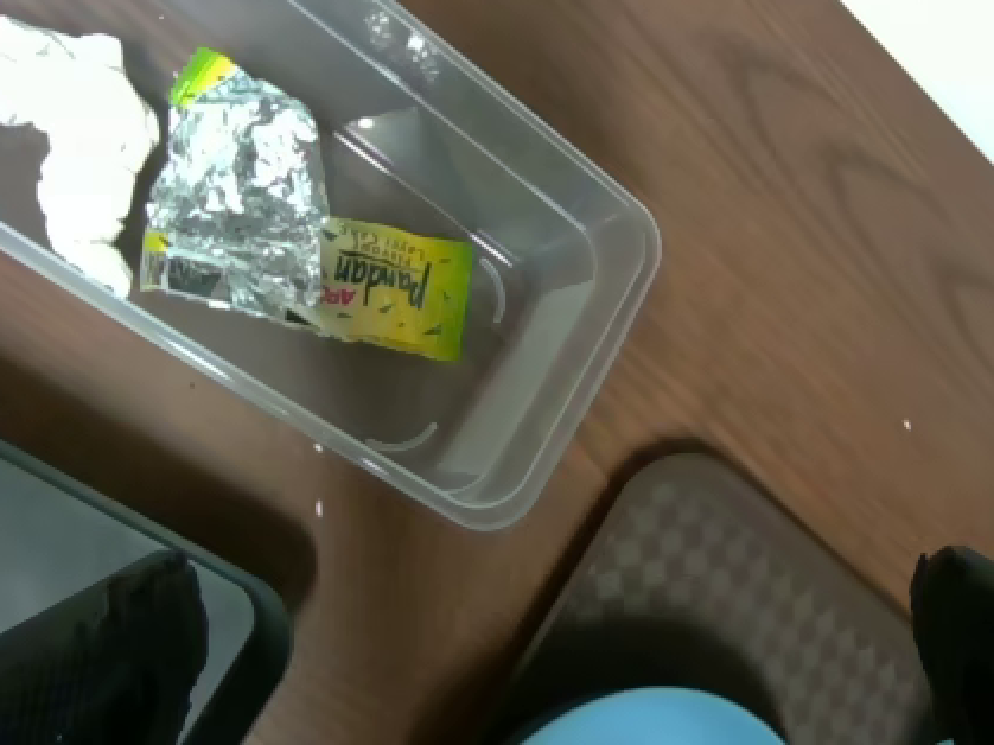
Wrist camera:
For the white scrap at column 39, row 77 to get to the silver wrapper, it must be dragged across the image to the right.
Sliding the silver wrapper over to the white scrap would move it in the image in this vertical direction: up.
